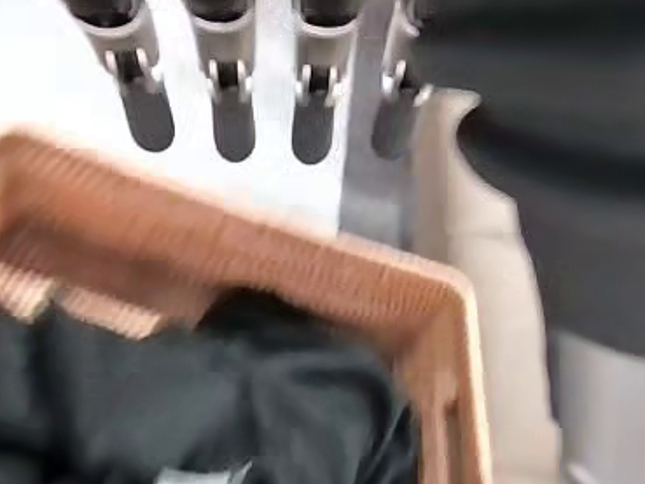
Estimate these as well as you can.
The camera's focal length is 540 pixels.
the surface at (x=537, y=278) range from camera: 9.6 centimetres
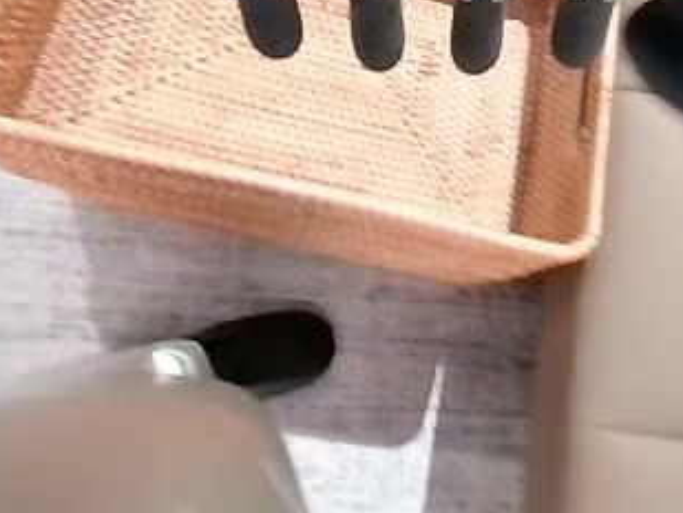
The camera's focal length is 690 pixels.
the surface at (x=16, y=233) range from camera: 64.1 centimetres
